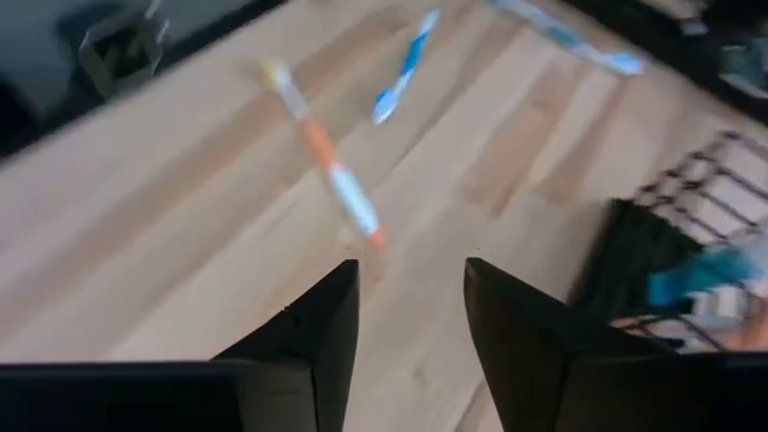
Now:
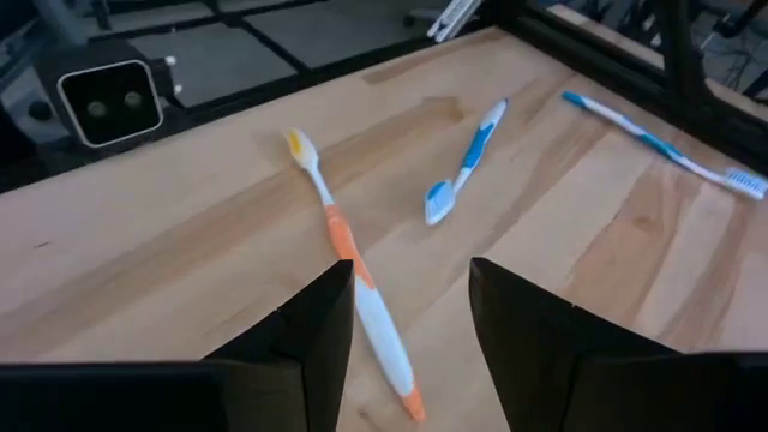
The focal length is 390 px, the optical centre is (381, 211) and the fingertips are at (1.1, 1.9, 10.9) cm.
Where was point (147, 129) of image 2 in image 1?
[145, 67]
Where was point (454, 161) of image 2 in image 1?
[395, 69]
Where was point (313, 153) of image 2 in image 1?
[284, 75]
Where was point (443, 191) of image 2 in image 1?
[385, 98]
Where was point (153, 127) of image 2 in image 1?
[149, 64]
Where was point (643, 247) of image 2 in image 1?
[538, 125]
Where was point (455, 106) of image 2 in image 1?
[394, 17]
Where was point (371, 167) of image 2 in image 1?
[329, 82]
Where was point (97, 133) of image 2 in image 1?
[109, 79]
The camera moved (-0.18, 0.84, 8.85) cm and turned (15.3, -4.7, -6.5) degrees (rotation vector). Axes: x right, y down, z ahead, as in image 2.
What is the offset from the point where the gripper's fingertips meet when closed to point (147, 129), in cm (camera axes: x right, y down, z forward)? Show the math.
Match in image 1: (145, 67)
Lens distortion: small
Without the rotation = (145, 67) rotated by (-15.3, 4.7, 6.5) degrees = (210, 159)
Disparity in x = 210 - 147 = 63 px
Pixels from centre = 210 - 381 = -171 px
Depth = (focal length * move right - pixels from centre * move ahead) / disparity = (390 * (-0.18) - (-171) * 8.85) / 63 = (-70.2 - (-1513.35)) / 63 = 1443.15 / 63 = 22.9 cm
Right of the camera: about -14.0 cm
Down from the camera: about -4.9 cm
Offset = (right, down, depth) - fingertips = (-14.0, -4.9, 22.9) - (1.1, 1.9, 10.9) = (-15.1, -6.8, 12.0) cm
Would closing now pinch that exact spot? no
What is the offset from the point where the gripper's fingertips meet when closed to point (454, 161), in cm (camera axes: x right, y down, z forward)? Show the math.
Match in image 1: (395, 69)
Lens distortion: small
Without the rotation = (395, 69) rotated by (-15.3, 4.7, 6.5) degrees = (435, 182)
Disparity in y = 182 - 161 = 21 px
Pixels from centre = 182 - 211 = -29 px
Depth = (focal length * move down - pixels from centre * move ahead) / disparity = (390 * 0.84 - (-29) * 8.85) / 21 = (327.6 - (-256.65)) / 21 = 584.25 / 21 = 27.8 cm
Right of the camera = (x - centre x) * depth / focal length = (454 - 381) * 27.8 / 390 = 5.2 cm
Down from the camera = (y - centre y) * depth / focal length = (161 - 211) * 27.8 / 390 = -3.6 cm
Offset = (right, down, depth) - fingertips = (5.2, -3.6, 27.8) - (1.1, 1.9, 10.9) = (4.1, -5.5, 16.9) cm
Would closing now pinch that exact spot? no
